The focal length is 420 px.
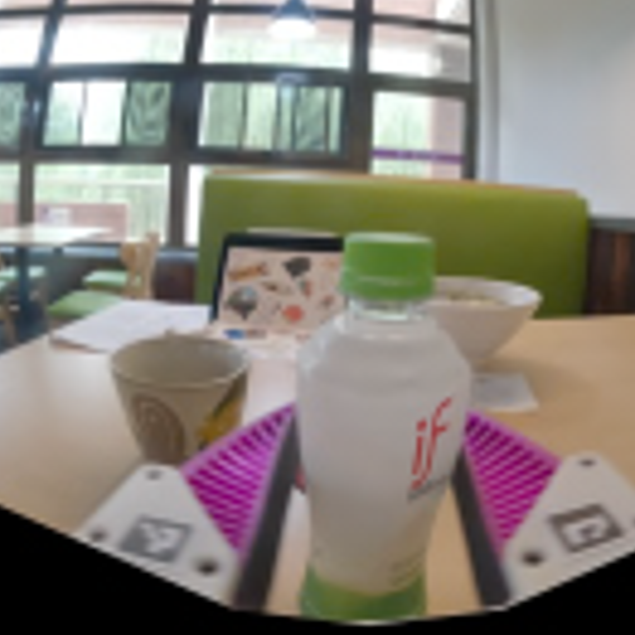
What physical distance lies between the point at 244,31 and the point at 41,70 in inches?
70.07

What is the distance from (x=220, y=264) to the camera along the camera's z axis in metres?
0.750

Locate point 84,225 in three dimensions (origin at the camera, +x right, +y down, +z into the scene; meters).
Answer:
(-1.888, -0.641, 2.976)

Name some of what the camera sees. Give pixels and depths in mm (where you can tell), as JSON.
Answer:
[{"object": "olive-green cup", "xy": [176, 395], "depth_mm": 254}, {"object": "green bench", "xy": [530, 225], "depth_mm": 1230}, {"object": "clear plastic bottle", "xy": [375, 380]}, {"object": "white bowl", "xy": [487, 322], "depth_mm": 461}]

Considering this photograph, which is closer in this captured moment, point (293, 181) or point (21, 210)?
point (293, 181)

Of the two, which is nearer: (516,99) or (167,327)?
(167,327)

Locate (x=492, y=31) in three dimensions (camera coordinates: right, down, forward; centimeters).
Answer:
(132.1, -217.6, 252.4)

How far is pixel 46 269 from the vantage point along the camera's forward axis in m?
2.554

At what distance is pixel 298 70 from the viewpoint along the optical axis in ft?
9.312

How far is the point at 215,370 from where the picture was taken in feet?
1.153

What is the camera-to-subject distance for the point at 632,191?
1263mm

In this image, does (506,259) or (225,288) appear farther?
(506,259)

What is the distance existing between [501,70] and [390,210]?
85.06 inches

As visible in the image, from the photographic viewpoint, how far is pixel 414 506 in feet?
0.379

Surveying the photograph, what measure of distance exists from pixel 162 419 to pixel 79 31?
369.4 centimetres

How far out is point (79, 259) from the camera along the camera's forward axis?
273.2cm

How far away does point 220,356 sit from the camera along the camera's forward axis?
34.8cm

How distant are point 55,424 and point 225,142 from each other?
2.987m
